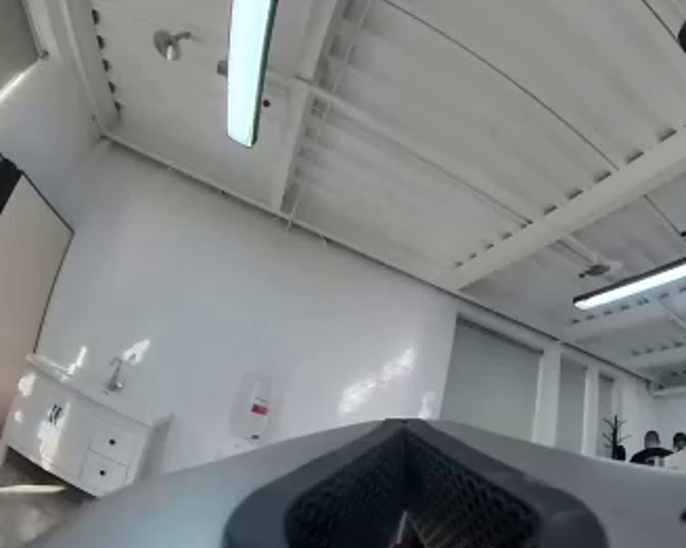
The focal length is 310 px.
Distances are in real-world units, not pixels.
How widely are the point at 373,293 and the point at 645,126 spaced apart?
2.657 m

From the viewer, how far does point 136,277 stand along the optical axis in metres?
2.626

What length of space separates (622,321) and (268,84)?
439.5cm

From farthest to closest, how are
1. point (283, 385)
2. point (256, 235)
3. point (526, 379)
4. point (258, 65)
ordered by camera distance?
point (526, 379) > point (256, 235) > point (283, 385) > point (258, 65)

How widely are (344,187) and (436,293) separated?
1599 mm

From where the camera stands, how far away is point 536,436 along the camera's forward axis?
3279 millimetres

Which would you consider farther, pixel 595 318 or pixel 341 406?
pixel 595 318

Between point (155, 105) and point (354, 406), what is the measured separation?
3.243 meters

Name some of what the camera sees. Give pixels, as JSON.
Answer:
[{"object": "cabinet", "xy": [86, 438]}]

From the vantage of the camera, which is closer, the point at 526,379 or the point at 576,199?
the point at 576,199

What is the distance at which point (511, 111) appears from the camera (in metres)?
1.514

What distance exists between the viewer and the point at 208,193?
305.6 cm

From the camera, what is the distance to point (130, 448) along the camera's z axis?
1.824 metres

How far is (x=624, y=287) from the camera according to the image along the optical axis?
1.957m

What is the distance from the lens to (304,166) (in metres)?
2.605

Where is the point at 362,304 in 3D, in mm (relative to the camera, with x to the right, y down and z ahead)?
(193, 303, 3130)

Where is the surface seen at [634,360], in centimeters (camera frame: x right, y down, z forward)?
(471.9, 149.4, 374.6)

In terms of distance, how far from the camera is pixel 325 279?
3.109 metres
